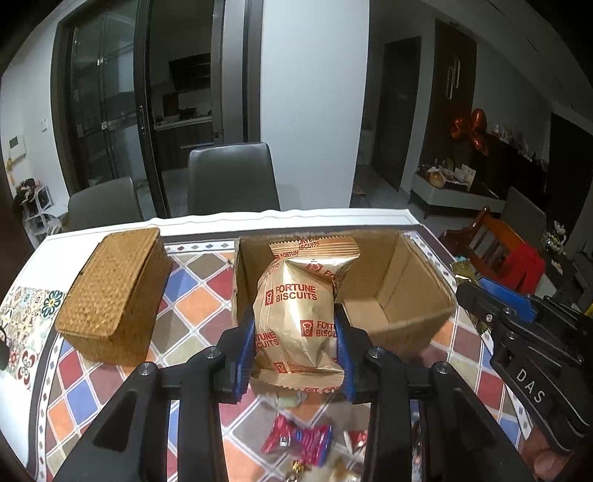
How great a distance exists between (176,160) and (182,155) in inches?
4.56

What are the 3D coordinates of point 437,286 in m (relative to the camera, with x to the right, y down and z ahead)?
(0.171, 0.041, 0.231)

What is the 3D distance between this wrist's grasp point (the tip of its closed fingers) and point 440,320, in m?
0.173

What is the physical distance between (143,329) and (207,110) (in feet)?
11.377

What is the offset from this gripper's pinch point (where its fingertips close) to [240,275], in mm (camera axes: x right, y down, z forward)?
(-60, -8, 121)

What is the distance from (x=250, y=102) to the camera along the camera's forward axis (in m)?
1.022

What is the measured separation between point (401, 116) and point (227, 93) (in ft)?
7.484

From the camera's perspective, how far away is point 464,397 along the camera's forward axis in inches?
1.93

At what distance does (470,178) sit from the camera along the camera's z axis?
1.905 meters

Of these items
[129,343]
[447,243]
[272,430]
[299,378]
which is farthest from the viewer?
[447,243]

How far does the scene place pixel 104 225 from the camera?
619mm

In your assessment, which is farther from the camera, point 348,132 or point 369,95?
point 369,95

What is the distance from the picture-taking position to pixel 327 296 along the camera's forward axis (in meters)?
0.101

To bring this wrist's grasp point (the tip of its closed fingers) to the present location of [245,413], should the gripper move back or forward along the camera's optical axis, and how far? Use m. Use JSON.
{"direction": "forward", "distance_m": 0.107}

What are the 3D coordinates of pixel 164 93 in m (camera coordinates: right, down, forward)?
(-1.989, -2.435, 2.446)

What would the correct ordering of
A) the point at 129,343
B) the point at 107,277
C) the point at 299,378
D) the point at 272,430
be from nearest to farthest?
1. the point at 299,378
2. the point at 272,430
3. the point at 129,343
4. the point at 107,277

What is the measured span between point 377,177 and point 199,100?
291.6 cm

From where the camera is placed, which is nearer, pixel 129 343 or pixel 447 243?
pixel 129 343

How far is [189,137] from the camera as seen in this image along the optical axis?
8.891ft

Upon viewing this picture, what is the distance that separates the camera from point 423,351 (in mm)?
306

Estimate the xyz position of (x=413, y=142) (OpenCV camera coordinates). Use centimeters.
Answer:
(138.4, -125.7, 214.5)

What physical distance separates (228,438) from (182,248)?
416 mm

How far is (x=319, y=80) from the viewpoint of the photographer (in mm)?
979

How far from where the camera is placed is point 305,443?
18.9 cm

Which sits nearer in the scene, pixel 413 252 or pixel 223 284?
pixel 413 252

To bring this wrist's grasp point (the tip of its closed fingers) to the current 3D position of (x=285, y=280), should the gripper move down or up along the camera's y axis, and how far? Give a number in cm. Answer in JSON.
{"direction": "up", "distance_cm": 2.2}

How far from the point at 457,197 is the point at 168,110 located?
4141 mm
